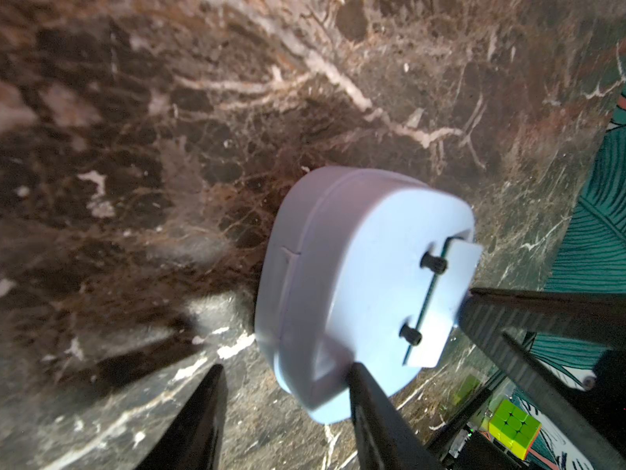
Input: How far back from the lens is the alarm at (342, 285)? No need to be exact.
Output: about 0.08 metres
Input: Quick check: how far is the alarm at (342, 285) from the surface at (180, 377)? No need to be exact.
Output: about 0.07 metres
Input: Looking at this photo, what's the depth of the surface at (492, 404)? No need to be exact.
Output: about 0.48 metres
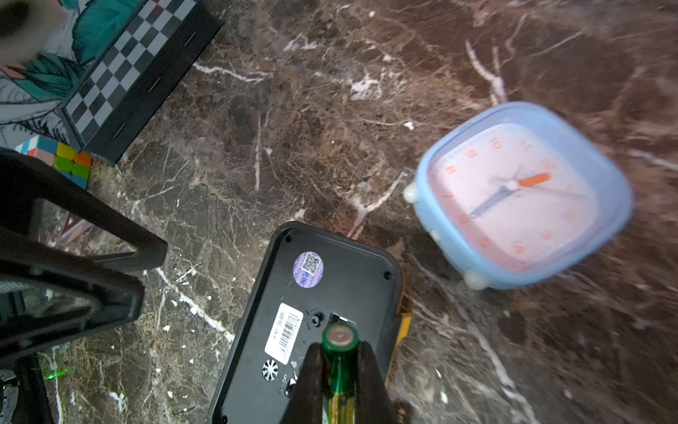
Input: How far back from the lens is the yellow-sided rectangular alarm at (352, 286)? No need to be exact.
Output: about 0.15 metres
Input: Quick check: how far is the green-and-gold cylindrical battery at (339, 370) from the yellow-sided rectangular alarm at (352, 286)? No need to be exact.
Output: about 0.07 metres
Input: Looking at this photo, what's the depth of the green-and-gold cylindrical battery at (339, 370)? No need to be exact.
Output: about 0.08 metres
